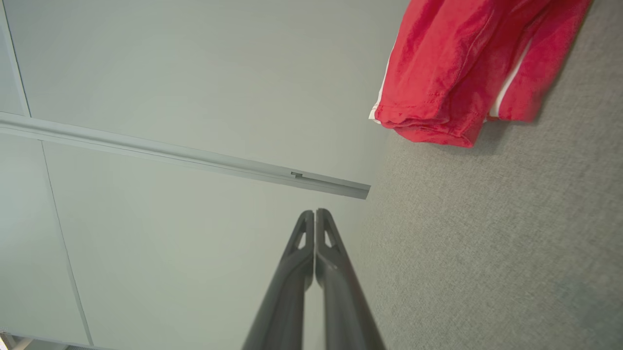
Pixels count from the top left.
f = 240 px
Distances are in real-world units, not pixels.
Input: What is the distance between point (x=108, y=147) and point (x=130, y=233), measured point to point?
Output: Estimated: 30.6 cm.
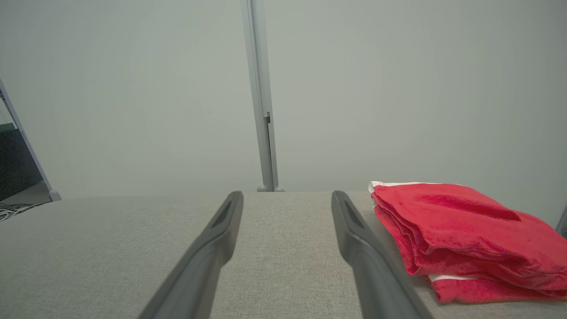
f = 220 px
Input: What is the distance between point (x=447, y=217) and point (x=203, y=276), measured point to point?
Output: Estimated: 28.0 cm.
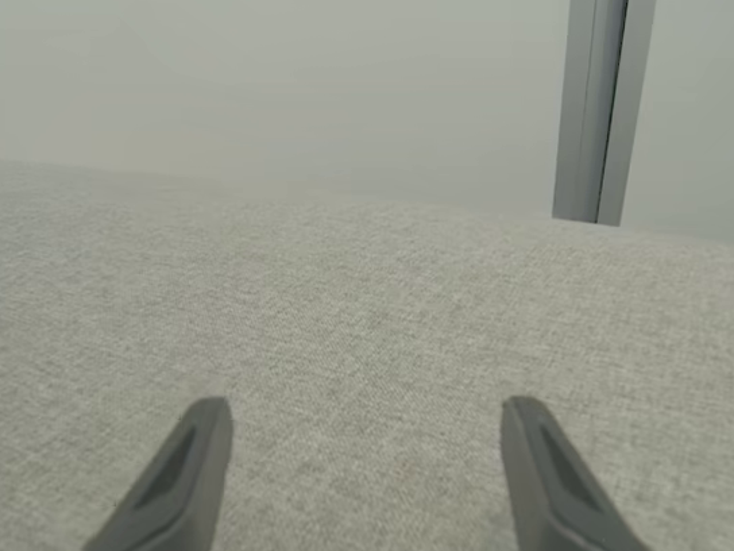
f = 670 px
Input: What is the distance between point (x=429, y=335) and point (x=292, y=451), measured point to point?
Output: Estimated: 6.3 cm.
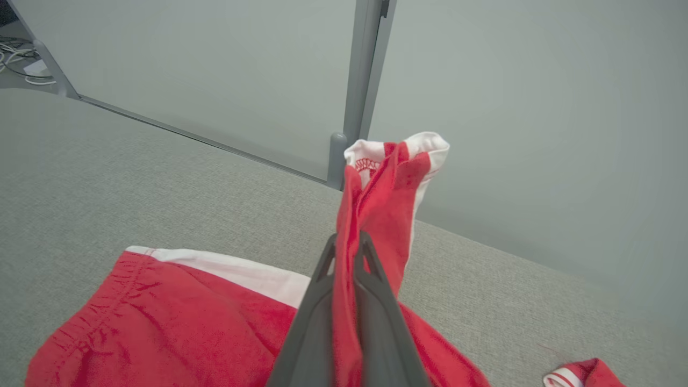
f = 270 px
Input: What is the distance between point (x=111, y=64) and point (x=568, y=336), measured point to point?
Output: Estimated: 118.2 cm.
